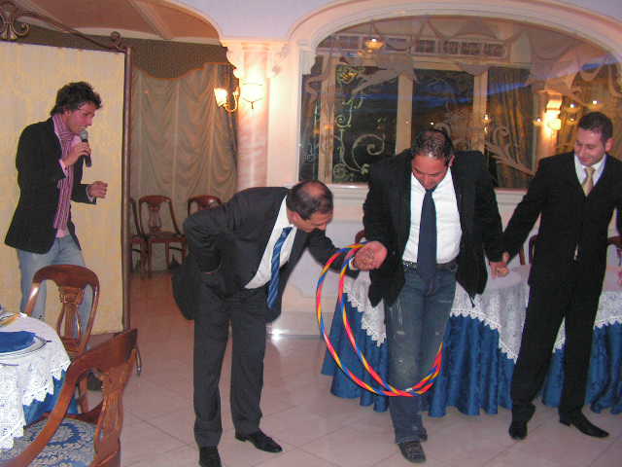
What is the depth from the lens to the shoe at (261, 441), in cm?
336.6
